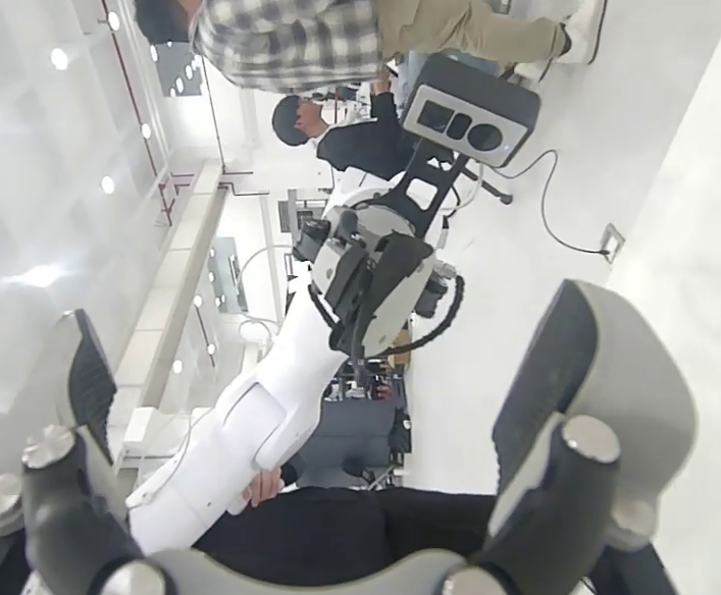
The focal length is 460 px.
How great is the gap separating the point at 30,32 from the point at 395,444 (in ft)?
19.525

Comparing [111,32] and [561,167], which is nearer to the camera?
[561,167]

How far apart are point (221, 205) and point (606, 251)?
5.659m

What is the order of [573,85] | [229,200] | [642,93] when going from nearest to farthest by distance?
[642,93]
[573,85]
[229,200]

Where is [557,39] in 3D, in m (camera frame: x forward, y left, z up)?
(1.726, -0.705, 0.954)

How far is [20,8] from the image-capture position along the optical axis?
406.2 centimetres

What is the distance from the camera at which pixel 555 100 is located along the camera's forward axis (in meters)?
1.888

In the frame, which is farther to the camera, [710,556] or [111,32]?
[111,32]

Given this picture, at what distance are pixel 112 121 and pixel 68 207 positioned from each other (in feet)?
4.363

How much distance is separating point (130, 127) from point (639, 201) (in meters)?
6.043

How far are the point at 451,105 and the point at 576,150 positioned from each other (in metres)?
1.741

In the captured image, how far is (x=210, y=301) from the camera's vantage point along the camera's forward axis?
6.143 m

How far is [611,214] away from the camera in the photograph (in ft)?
5.208

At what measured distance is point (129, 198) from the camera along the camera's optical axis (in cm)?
560.0

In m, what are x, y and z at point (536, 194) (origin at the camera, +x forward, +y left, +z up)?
(2.100, -0.761, 0.466)

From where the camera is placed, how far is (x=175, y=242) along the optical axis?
5.977 metres

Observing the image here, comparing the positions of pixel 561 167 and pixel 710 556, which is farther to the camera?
pixel 561 167

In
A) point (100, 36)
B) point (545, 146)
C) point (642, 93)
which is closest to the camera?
point (642, 93)

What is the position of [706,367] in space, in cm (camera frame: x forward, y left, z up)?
(36.4, -24.6, -4.9)

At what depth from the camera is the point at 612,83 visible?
1.543m

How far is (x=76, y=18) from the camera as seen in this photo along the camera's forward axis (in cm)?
473.9

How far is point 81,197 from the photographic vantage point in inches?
190.98

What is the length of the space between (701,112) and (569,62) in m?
1.651
